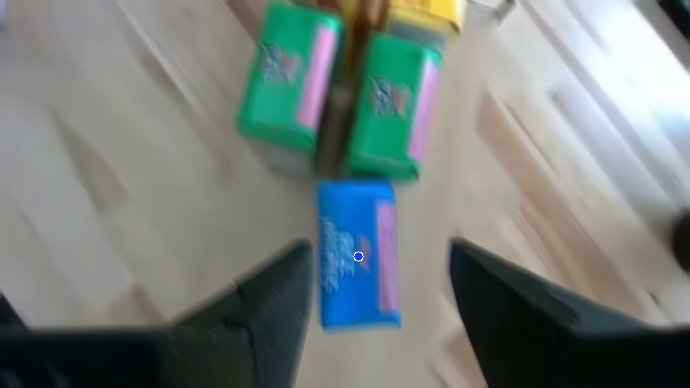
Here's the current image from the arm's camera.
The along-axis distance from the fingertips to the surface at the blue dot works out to 5 centimeters.
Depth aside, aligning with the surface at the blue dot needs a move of 1 centimeter to the left and 3 centimeters down.
